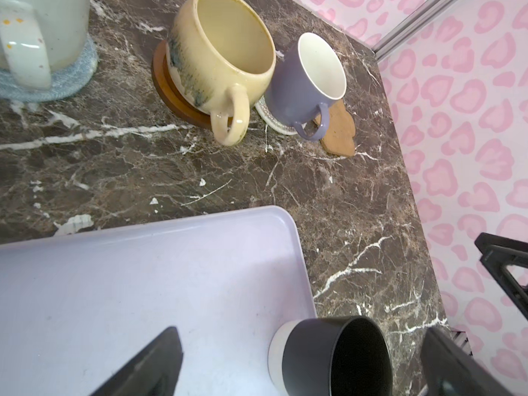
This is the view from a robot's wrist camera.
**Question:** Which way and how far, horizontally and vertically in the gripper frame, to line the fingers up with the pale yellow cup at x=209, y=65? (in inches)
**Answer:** Move 3 in to the left and 3 in up.

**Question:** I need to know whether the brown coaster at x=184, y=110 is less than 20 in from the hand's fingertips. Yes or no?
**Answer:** yes

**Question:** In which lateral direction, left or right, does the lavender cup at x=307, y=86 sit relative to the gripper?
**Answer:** Confirmed: right.

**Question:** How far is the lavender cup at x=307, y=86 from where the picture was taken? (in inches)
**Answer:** Its depth is about 12 in.

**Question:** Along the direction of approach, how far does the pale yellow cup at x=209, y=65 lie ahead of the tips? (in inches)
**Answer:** The pale yellow cup at x=209, y=65: 7 in.

